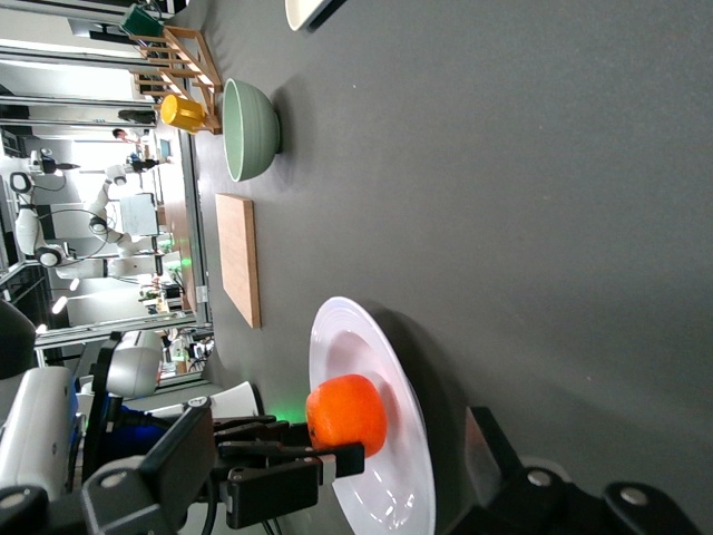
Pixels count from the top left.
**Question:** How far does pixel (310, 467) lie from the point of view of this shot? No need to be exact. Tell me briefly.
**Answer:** Roughly 12 inches.

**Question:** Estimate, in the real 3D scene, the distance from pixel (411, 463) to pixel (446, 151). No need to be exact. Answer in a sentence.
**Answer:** I'd say 9 inches.

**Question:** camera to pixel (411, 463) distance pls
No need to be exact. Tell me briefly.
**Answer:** Roughly 13 inches.

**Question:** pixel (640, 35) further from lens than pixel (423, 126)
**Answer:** No.

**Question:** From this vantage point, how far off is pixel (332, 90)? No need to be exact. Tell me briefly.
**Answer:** 16 inches.

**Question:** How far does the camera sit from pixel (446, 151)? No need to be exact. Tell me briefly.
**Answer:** Roughly 11 inches.

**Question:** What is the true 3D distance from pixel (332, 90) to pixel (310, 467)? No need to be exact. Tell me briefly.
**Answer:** 13 inches

